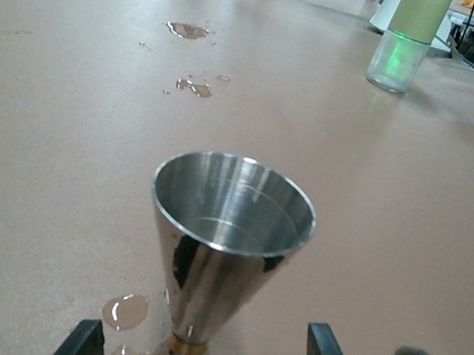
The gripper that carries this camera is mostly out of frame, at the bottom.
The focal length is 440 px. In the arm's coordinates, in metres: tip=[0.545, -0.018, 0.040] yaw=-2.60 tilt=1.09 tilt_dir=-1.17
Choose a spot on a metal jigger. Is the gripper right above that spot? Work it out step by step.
Metal jigger: at (234, 218)
Going straight down, the gripper lands at: (204, 353)
Gap right in the image ≈ -0.002 m
Gap up in the image ≈ 0.014 m
Image right, in the arm's axes = (cos(yaw), sin(yaw)) = (cos(-2.60), sin(-2.60)) = (-0.857, -0.516)
Image up, in the arm's axes = (-sin(yaw), cos(yaw)) = (0.516, -0.857)
Move = gap right · image right + gap up · image up = -0.002 · (-0.857, -0.516) + 0.014 · (0.516, -0.857) = (0.009, -0.011) m
New position = tip + move = (0.545, -0.018) + (0.009, -0.011) = (0.554, -0.029) m
Distance to move = √(0.009² + (-0.011)²) = 0.014 m
Lined up (within 0.02 m)? 0.014 < 0.02, so yes
